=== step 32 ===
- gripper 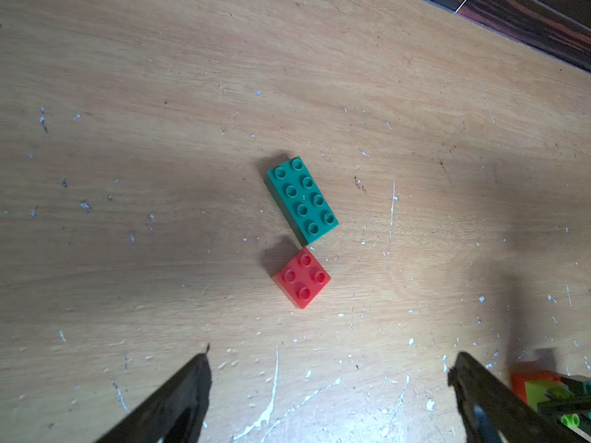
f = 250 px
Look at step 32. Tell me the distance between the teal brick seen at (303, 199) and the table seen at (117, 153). 13.8 cm
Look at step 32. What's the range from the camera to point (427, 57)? 31.9 cm
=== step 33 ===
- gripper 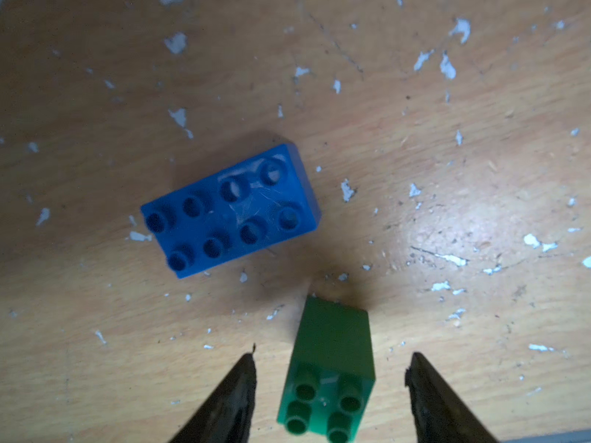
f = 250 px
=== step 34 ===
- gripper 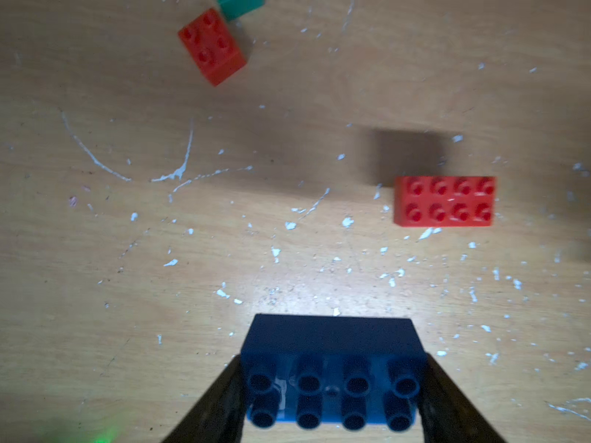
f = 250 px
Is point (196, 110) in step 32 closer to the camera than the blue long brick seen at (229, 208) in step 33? no
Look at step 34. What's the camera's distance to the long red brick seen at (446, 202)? 15.1 cm
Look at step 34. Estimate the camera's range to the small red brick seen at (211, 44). 18.4 cm
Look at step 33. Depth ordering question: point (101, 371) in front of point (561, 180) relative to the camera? no
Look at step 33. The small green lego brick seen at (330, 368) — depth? 8.7 cm
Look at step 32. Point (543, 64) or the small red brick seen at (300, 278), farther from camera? point (543, 64)
